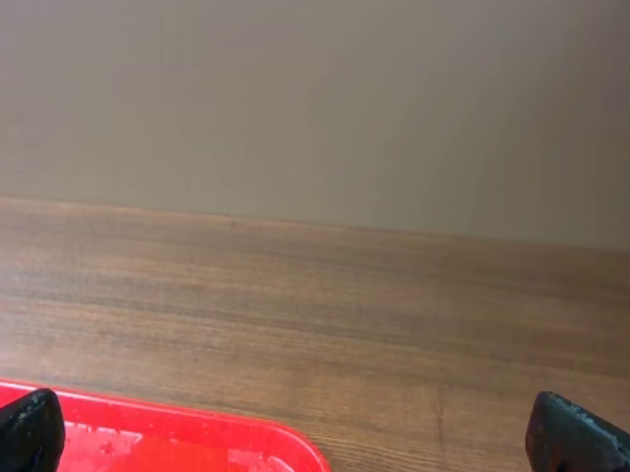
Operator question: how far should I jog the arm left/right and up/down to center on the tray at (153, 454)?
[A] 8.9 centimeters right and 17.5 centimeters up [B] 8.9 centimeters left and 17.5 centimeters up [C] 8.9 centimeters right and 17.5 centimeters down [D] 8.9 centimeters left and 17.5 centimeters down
[D]
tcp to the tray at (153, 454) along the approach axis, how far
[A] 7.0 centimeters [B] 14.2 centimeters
[B]
